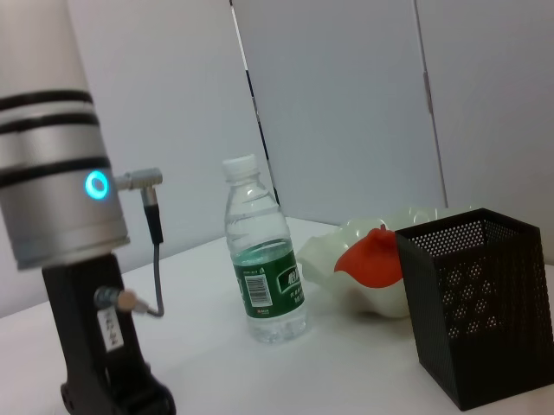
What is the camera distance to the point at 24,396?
509mm

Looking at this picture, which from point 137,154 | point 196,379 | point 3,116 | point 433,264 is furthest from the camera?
point 137,154

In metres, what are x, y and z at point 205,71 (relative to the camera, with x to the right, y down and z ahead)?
(-0.132, -0.235, 0.898)

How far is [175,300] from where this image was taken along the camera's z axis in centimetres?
67.7

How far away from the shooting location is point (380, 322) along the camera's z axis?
1.620ft

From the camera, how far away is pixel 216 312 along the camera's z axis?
0.607 metres

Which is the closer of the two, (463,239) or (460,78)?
(463,239)

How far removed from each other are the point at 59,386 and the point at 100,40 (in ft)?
1.752

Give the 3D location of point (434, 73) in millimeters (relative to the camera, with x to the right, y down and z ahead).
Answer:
(170, -151, 590)

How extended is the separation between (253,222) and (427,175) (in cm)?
27.2

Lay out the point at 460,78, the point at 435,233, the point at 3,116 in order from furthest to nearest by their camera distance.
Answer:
the point at 460,78 → the point at 435,233 → the point at 3,116

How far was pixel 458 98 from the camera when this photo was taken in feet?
1.884

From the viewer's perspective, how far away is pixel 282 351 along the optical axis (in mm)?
483

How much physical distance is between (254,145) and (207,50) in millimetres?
182

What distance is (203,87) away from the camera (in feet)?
2.952

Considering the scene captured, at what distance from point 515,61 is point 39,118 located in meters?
0.425

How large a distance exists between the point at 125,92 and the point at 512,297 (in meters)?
0.689

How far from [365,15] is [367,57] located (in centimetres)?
5.1

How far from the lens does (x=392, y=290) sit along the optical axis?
441 mm

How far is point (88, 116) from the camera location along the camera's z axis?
0.313 m

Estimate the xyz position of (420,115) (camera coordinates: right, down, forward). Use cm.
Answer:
(16.4, -11.2, 62.7)

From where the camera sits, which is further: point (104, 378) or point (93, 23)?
point (93, 23)

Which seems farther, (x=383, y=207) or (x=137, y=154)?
(x=137, y=154)
